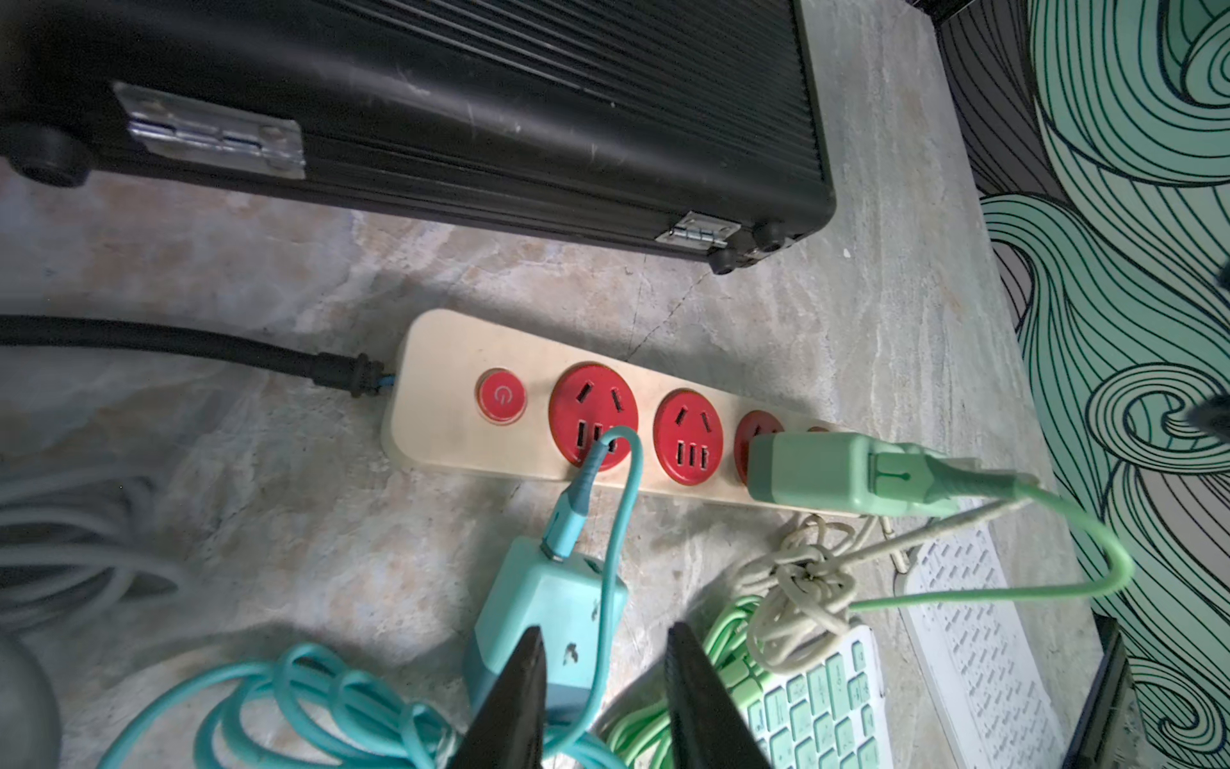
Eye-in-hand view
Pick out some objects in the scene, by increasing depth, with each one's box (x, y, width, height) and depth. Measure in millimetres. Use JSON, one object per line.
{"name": "green cable", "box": [98, 427, 545, 342], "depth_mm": 119}
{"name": "white power strip", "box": [382, 310, 457, 194], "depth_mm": 130}
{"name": "teal cable", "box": [544, 426, 99, 330], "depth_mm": 132}
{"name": "teal power adapter", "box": [463, 441, 165, 282], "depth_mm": 136}
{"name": "green power adapter", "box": [748, 432, 211, 85], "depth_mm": 148}
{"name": "black case", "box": [0, 0, 835, 272], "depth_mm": 157}
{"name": "green keypad", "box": [765, 688, 24, 44], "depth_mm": 214}
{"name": "green keypad", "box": [790, 702, 22, 38], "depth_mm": 222}
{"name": "green keypad", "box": [807, 666, 23, 50], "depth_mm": 232}
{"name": "green keypad", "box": [835, 718, 20, 38], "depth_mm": 239}
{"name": "green keypad", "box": [825, 654, 25, 65], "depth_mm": 241}
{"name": "green keypad", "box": [847, 674, 24, 35], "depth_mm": 249}
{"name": "white power strip", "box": [896, 525, 168, 244], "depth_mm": 330}

